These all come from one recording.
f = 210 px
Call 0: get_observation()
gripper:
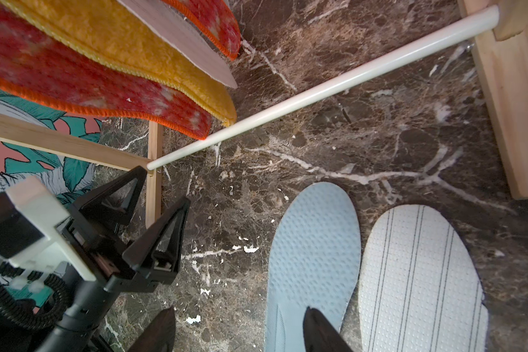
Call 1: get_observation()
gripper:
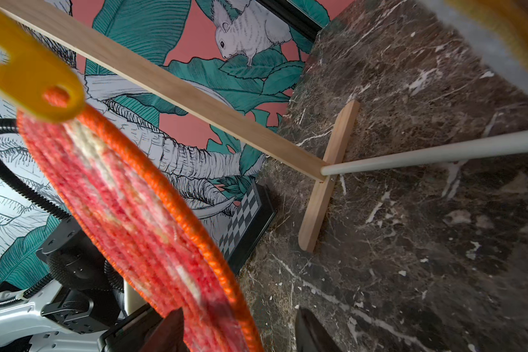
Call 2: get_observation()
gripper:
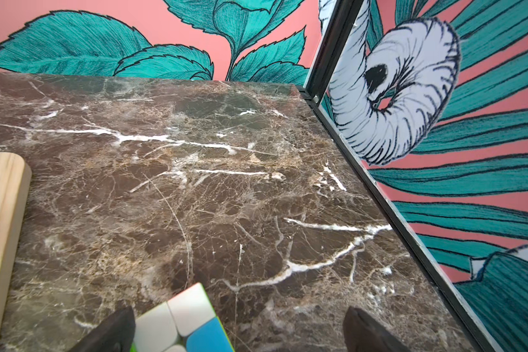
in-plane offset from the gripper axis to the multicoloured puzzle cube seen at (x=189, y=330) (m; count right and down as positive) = -0.023, 0.010
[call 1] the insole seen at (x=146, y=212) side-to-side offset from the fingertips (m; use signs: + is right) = -0.040
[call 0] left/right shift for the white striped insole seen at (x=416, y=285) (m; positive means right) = 0.137
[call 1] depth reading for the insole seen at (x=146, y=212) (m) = 0.092
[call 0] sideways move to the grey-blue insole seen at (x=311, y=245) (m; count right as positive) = 0.072
